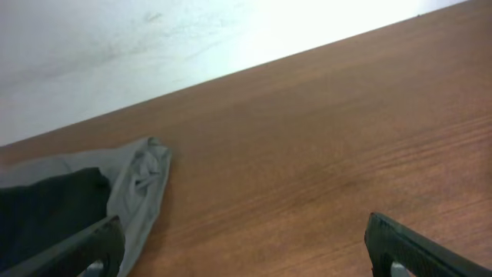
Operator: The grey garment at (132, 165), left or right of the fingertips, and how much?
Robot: left: 6.0 inches
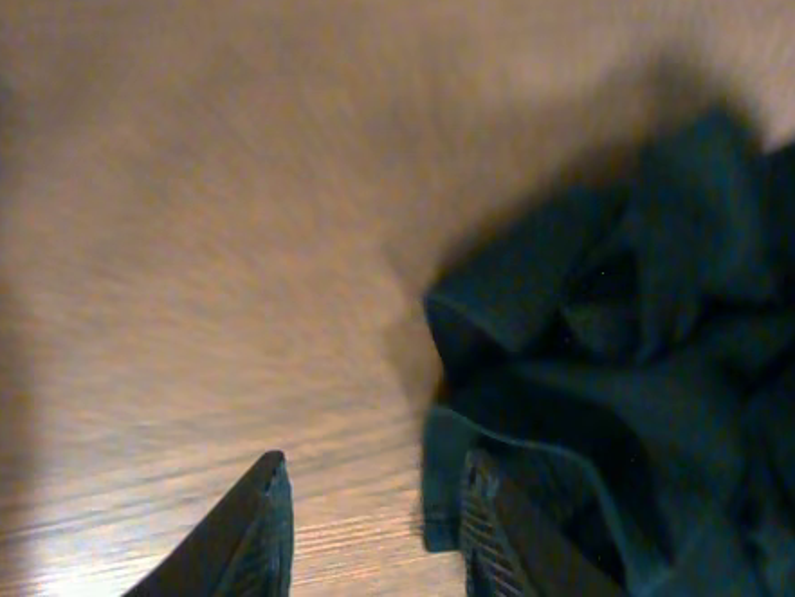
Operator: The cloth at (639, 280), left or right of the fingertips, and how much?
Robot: right: 3.6 inches
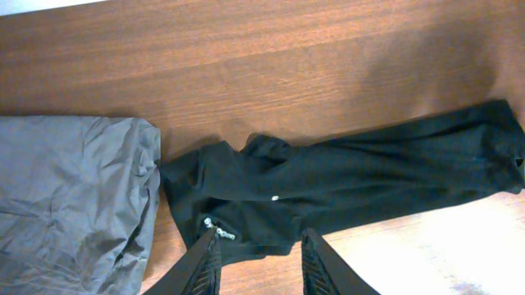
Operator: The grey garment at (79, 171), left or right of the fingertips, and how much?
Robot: left: 10.7 inches
